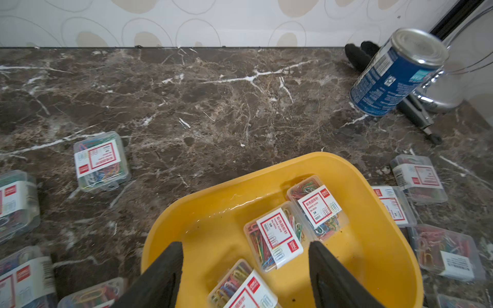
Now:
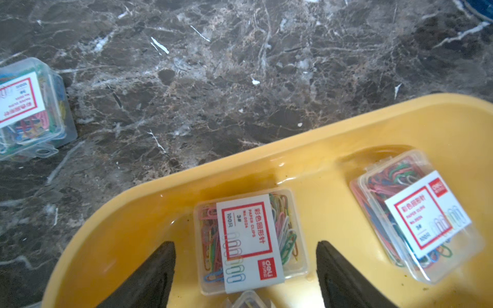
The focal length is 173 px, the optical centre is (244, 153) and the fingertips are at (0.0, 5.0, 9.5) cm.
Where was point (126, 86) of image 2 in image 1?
[163, 146]
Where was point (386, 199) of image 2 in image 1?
[298, 199]
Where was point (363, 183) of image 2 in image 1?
[289, 193]
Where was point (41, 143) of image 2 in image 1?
[113, 181]
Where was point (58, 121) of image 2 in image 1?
[124, 167]
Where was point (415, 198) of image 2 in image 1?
[312, 198]
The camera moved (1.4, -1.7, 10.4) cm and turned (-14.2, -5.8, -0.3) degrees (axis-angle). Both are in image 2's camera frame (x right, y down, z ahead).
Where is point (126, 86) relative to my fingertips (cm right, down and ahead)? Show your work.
Same point in image 1: (163, 146)
Lens distortion: small
With the camera's turn undone = (163, 146) rotated by (14.2, 5.8, 0.3) degrees = (181, 103)
Shift in x = 181 − 126 = 55 px
Pixels from centre = 181 − 244 = -63 px
Depth = (focal length × move right − pixels from centre × move ahead) ÷ shift = (173 × 1.4 − (-63) × 10.4) ÷ 55 = (242.2 − (-655.2)) ÷ 55 = 897.4 ÷ 55 = 16.3 cm
Right of the camera ≈ -11.1 cm
Down from the camera ≈ -6.0 cm
From the fingertips = (right, down, depth) − fingertips = (-11.1, -6.0, 16.3) − (0.0, 5.0, 9.5) = (-11.1, -11.0, 6.8) cm
Would closing now pinch that exact spot? no
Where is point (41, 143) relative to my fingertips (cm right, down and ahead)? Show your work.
Same point in image 1: (113, 181)
Lens distortion: small
With the camera's turn undone = (113, 181) rotated by (14.2, 5.8, 0.3) degrees = (140, 137)
Shift in x = 140 − 41 = 99 px
Pixels from centre = 140 − 244 = -104 px
Depth = (focal length × move right − pixels from centre × move ahead) ÷ shift = (173 × 1.4 − (-104) × 10.4) ÷ 99 = (242.2 − (-1081.6)) ÷ 99 = 1323.8 ÷ 99 = 13.4 cm
Right of the camera = (x − centre x) × depth ÷ focal length = (41 − 244) × 13.4 ÷ 173 = -15.7 cm
Down from the camera = (y − centre y) × depth ÷ focal length = (143 − 153) × 13.4 ÷ 173 = -0.8 cm
From the fingertips = (right, down, depth) − fingertips = (-15.7, -0.8, 13.4) − (0.0, 5.0, 9.5) = (-15.7, -5.8, 3.9) cm
Would closing now pinch that exact spot? no
